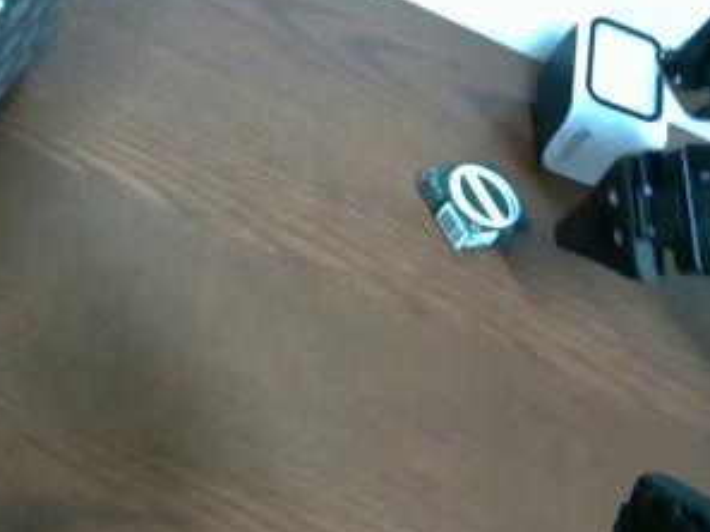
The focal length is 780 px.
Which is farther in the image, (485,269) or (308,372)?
(485,269)

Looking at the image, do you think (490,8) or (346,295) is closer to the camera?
(346,295)

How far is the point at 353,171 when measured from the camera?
56.9cm

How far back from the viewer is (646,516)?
3.69 inches

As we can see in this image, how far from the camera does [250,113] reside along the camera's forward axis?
1.829ft

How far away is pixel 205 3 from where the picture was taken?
0.604 metres

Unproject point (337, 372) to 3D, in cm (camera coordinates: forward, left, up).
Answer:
(46.8, 1.2, -6.3)

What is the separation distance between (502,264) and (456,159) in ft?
0.321

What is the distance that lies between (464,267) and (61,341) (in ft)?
0.934

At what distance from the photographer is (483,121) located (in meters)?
0.668

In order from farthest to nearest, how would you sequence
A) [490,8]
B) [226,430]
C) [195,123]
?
[490,8]
[195,123]
[226,430]

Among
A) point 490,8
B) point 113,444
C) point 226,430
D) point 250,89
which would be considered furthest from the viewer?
point 490,8

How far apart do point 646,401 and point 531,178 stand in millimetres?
192

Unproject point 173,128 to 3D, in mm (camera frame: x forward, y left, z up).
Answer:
(516, 123, 94)

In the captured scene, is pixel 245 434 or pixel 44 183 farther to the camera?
pixel 44 183

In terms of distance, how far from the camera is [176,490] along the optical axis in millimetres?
385

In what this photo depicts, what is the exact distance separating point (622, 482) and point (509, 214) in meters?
0.189

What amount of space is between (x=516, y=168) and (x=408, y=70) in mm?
121

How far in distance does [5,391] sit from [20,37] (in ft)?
0.615

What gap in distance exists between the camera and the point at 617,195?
0.435m

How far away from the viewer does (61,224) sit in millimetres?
438

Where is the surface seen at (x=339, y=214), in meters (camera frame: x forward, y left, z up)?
(0.538, 0.012, 0.035)

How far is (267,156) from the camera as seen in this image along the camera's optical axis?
540 mm
